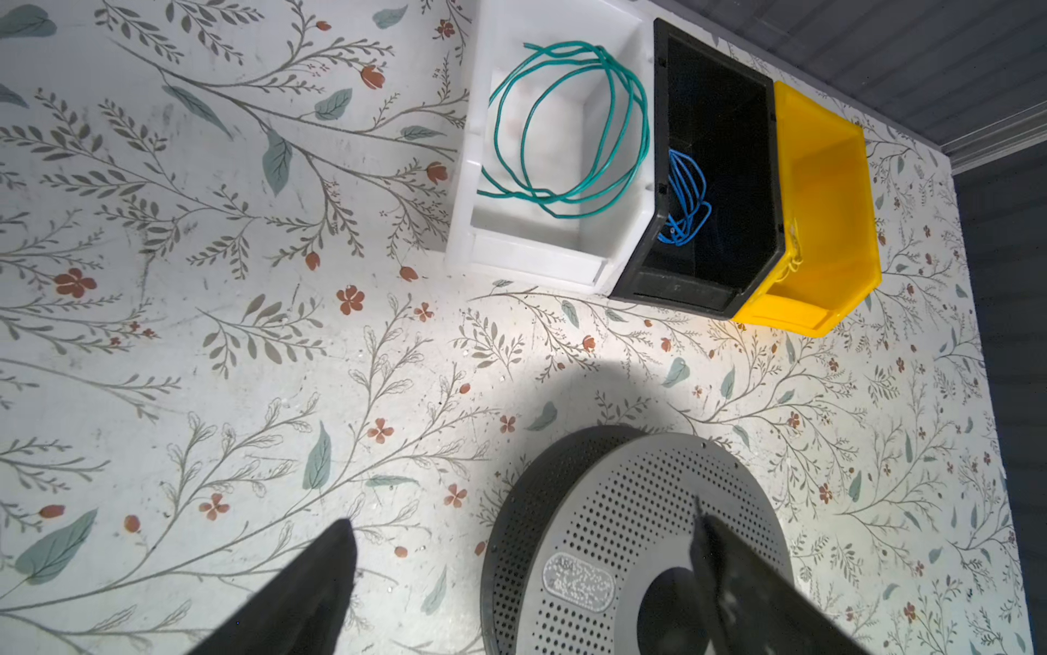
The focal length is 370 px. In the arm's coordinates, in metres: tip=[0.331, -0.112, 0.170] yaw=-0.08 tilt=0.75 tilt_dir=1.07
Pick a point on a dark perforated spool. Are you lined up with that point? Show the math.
Dark perforated spool: at (624, 511)
Where the gripper would land, going straight down: (433, 461)
Error right in the picture: about 0.098 m
Error up in the picture: about -0.022 m
Picture right, in the arm's axes = (cos(yaw), sin(yaw)) = (cos(-0.08), sin(-0.08)) = (0.997, -0.080)
Picture up, in the arm's axes = (-sin(yaw), cos(yaw)) = (0.080, 0.997)
Move = error right * picture right + error up * picture up = 0.098 * (0.997, -0.080) + (-0.022) * (0.080, 0.997) = (0.096, -0.030) m
Goal = tip + move = (0.331, -0.112) + (0.096, -0.030) = (0.427, -0.142) m
Distance to move = sqrt(0.096^2 + (-0.030)^2) = 0.101 m
Lined up (within 0.02 m)? 0.101 >= 0.02, so no
